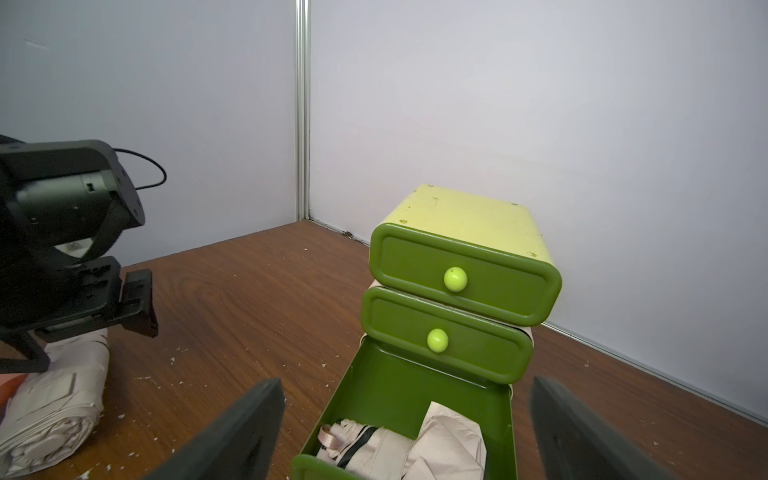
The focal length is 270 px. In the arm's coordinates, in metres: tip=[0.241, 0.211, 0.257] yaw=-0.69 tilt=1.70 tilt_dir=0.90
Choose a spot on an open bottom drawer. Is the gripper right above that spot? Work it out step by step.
Open bottom drawer: pixel (374, 394)
Going straight down, the gripper lands: below the image
Offset right in the image ≈ 0.002 m
Offset up in the image ≈ 0.209 m
Image right, in the arm's axes = (cos(yaw), sin(yaw)) = (cos(-0.69), sin(-0.69)) = (0.771, -0.637)
Image up, in the arm's axes = (-sin(yaw), cos(yaw)) = (0.637, 0.771)
Move = offset right × image right + offset up × image up = 0.002 × (0.771, -0.637) + 0.209 × (0.637, 0.771) = (0.135, 0.160) m
Goal = tip + move = (0.241, 0.211) + (0.135, 0.160) = (0.376, 0.371) m
Distance to move = √(0.135² + 0.160²) = 0.209 m
Lined up (within 0.02 m)? 0.209 ≥ 0.02, so no
